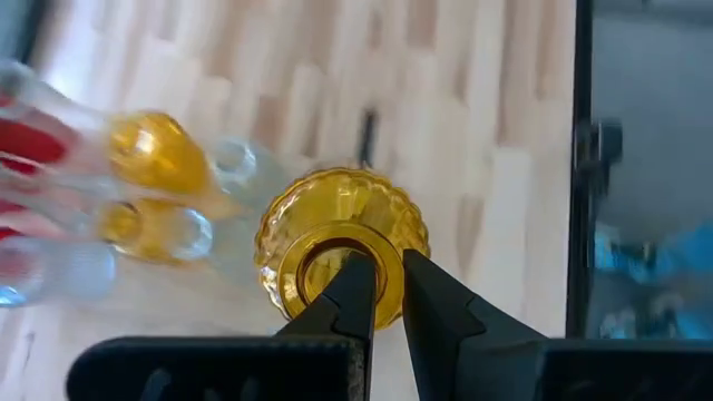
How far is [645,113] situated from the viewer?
0.457m

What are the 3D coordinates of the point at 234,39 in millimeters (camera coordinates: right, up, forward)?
(-169, 224, 488)

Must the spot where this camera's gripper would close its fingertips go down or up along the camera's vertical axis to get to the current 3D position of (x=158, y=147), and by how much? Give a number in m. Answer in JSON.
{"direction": "up", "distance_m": 0.068}

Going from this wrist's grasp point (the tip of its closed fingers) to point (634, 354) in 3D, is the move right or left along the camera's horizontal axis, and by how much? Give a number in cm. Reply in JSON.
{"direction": "right", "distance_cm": 1.7}

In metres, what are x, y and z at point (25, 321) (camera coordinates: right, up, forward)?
(-0.395, -0.139, 0.423)

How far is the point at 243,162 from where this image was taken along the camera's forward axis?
0.309 meters

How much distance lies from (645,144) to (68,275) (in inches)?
25.75

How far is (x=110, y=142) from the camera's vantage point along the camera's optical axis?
1.025ft

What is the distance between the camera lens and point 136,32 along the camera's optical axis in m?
0.494

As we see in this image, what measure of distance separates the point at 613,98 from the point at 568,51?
0.084 meters

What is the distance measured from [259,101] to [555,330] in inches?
17.89

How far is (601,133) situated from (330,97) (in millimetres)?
319

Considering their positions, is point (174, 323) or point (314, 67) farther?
point (314, 67)

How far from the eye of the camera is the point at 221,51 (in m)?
0.485

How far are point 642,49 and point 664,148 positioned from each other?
5.46 inches

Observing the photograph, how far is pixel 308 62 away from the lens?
47.9cm

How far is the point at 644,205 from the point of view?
1.427 ft

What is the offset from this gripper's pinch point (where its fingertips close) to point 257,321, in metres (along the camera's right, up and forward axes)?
(-0.115, -0.103, 0.265)

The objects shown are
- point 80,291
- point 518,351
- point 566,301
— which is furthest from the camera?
point 566,301

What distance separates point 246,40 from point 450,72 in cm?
27.8

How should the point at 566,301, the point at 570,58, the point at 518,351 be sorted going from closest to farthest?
the point at 518,351 → the point at 566,301 → the point at 570,58

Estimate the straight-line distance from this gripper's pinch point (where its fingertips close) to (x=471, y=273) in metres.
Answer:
0.342

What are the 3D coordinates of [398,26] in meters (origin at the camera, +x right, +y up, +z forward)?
(0.053, 0.240, 0.486)

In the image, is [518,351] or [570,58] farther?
[570,58]

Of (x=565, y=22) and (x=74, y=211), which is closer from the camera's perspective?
(x=74, y=211)

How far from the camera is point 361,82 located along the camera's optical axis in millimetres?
472

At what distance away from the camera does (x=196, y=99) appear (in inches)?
18.62
